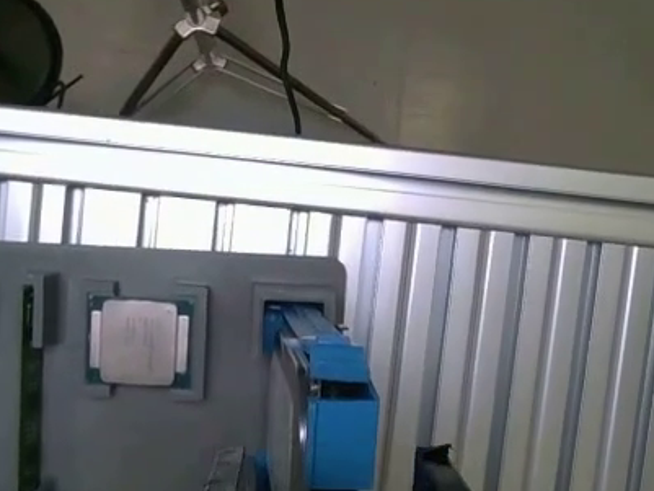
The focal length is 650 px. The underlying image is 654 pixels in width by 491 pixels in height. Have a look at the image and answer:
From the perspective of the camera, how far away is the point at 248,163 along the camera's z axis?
33.6cm

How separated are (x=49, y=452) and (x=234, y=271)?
13.3cm

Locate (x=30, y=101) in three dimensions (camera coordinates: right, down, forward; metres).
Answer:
(-0.490, -0.238, 1.038)

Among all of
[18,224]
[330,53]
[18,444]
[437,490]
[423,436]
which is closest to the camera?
[437,490]

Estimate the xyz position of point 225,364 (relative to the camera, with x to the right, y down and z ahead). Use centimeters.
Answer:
(-5.2, 6.1, 32.5)

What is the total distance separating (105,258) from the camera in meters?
0.319

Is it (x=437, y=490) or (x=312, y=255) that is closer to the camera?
(x=437, y=490)

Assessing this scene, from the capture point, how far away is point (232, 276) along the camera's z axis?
0.328 metres

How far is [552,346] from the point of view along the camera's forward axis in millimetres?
358

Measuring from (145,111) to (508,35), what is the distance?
648 millimetres

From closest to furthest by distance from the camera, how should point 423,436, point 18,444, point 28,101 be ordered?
point 18,444
point 423,436
point 28,101

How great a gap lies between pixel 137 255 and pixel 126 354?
0.165 ft

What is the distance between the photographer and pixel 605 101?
120.0 centimetres

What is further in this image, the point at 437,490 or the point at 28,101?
the point at 28,101

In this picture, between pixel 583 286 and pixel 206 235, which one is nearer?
pixel 206 235

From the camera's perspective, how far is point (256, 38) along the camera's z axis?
1.126 m

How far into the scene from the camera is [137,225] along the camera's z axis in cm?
32.9

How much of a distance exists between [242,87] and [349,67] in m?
0.195

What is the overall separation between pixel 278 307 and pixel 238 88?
83.7cm

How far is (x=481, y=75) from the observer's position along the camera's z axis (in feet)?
3.851

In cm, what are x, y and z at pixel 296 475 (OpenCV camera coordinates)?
(-0.9, 6.8, 18.8)

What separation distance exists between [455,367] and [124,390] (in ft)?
0.572

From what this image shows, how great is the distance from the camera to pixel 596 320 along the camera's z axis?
36.1cm
